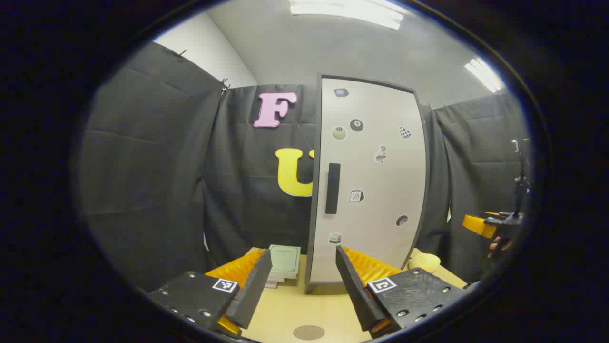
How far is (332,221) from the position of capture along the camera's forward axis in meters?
0.401

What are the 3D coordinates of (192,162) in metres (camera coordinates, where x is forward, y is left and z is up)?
(0.774, 0.706, 0.086)

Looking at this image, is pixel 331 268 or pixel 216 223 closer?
pixel 331 268

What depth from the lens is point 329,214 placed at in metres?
0.402

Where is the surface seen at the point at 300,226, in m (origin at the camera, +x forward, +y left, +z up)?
(0.878, 0.017, -0.363)

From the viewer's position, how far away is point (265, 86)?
103.3 cm

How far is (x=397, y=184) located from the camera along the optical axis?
0.386 m

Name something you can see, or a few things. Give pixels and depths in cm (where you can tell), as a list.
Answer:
- tabletop (290, 305)
- black handle (333, 188): 37.9 cm
- round coaster (309, 332)

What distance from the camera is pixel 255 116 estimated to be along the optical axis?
983 mm

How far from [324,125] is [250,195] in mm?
695

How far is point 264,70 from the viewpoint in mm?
2174

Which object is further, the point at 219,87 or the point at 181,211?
the point at 219,87

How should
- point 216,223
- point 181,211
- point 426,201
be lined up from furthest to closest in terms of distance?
point 216,223 → point 181,211 → point 426,201

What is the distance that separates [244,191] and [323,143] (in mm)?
686

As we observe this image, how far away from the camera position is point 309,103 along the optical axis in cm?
99.2

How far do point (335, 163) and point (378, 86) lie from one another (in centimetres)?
35.6

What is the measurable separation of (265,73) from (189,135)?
95.78 inches

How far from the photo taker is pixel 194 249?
0.665 m
